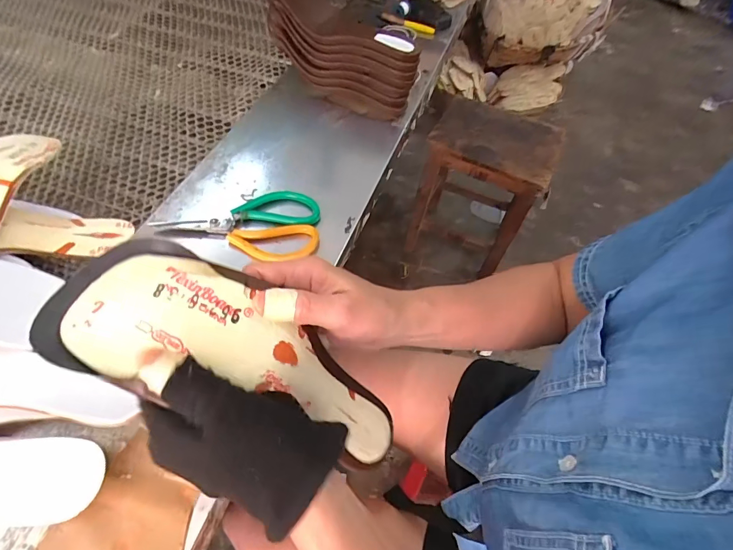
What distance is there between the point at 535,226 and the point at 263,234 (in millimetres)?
1272

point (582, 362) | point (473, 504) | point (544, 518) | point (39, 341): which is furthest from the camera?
point (473, 504)

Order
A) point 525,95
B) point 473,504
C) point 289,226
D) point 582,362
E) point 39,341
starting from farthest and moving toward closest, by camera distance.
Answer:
point 525,95 > point 289,226 > point 473,504 > point 582,362 > point 39,341

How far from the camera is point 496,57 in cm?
158.2

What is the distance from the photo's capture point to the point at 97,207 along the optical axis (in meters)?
0.50

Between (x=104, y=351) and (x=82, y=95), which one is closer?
(x=104, y=351)

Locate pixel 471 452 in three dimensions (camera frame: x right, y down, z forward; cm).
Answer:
(11.2, 19.0, 41.4)

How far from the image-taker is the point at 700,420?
188 mm

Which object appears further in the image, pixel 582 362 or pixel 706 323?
pixel 582 362

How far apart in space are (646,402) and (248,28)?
87.7 centimetres

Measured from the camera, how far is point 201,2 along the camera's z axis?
2.627ft

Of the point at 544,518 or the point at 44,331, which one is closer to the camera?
the point at 44,331

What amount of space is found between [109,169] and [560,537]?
0.64 meters

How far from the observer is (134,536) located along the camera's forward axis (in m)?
0.29

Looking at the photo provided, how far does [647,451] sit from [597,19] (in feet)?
6.11

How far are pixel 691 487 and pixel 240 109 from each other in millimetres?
673

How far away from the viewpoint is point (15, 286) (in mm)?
369

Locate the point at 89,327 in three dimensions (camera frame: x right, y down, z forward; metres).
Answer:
(-0.146, 0.027, 0.203)

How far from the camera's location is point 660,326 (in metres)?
0.22

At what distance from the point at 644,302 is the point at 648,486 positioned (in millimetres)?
103

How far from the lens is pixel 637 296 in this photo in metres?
0.24

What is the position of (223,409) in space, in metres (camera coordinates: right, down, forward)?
(-0.071, 0.067, 0.191)

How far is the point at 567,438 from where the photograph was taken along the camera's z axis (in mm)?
242
